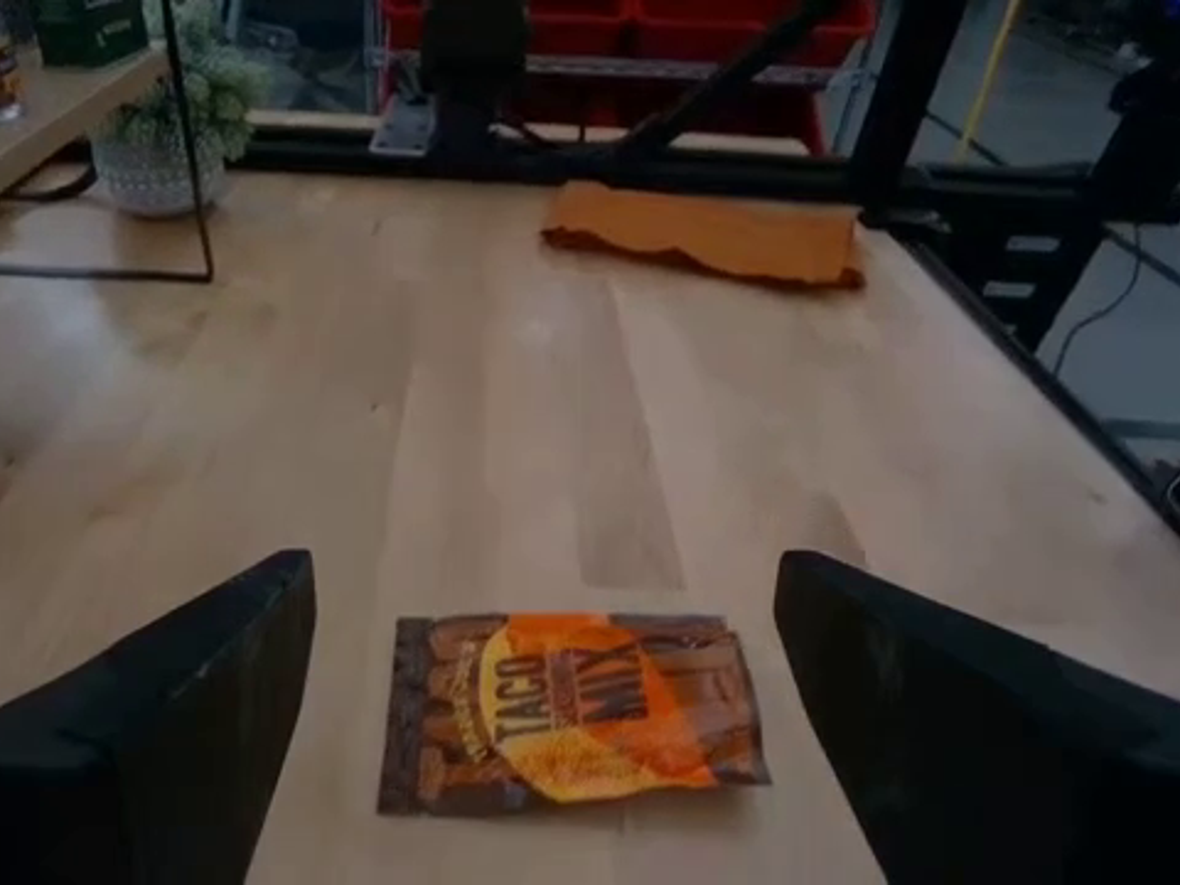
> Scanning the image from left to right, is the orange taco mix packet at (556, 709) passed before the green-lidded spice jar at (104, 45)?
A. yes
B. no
B. no
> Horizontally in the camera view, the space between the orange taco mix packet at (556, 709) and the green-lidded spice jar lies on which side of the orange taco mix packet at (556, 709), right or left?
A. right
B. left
B. left
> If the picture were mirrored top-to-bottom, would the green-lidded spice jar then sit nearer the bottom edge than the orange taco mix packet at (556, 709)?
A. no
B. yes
B. yes
